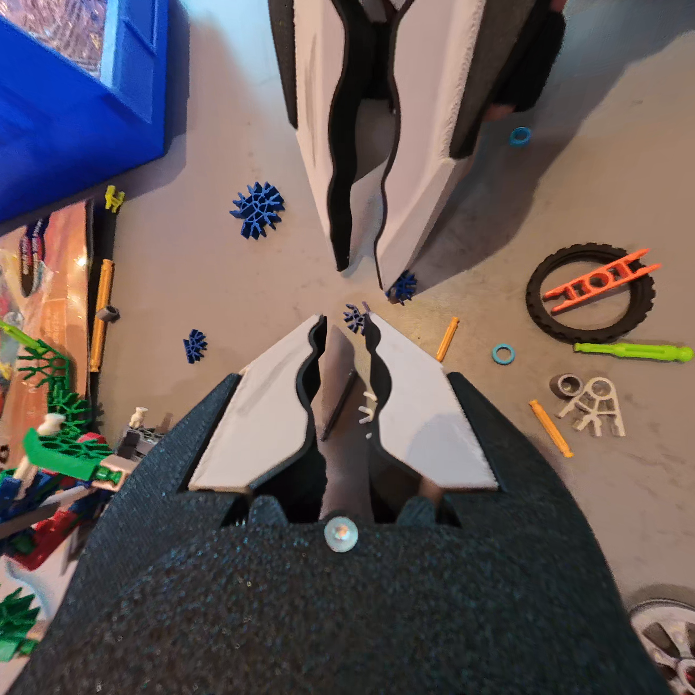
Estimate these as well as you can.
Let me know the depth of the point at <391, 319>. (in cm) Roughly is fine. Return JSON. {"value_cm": 16}
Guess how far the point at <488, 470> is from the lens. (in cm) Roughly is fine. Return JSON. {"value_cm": 7}
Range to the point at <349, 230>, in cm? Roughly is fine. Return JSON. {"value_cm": 15}
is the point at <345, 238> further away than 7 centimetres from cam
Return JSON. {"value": true}
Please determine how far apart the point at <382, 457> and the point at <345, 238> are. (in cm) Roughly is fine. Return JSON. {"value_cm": 12}
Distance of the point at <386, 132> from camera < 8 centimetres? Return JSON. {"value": false}
